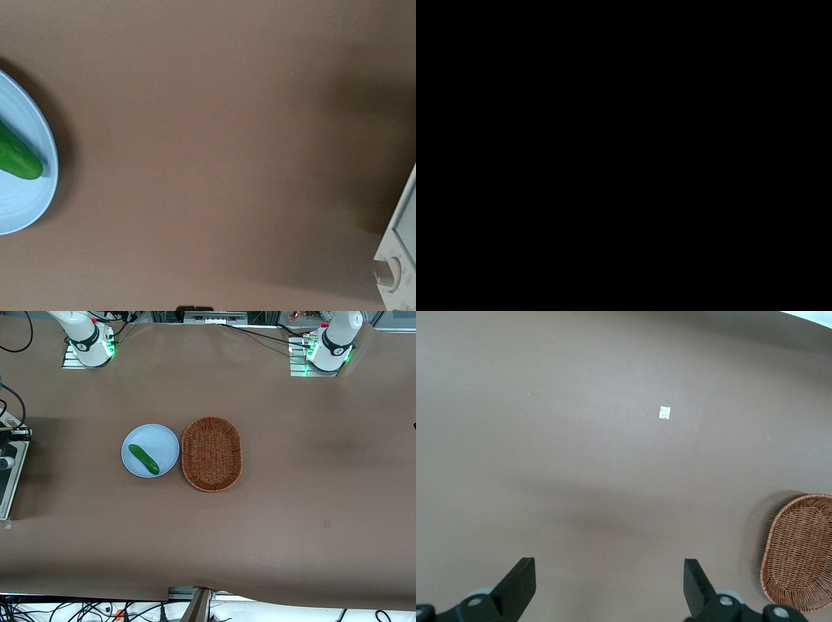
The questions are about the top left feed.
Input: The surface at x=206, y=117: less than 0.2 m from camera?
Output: no
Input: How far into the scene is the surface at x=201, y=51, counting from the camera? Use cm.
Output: approximately 40.4 cm
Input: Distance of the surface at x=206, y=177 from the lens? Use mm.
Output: approximately 458 mm
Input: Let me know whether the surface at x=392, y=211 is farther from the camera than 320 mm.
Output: yes
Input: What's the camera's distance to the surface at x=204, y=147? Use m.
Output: approximately 0.443 m
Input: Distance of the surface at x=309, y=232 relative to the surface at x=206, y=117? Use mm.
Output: approximately 193 mm
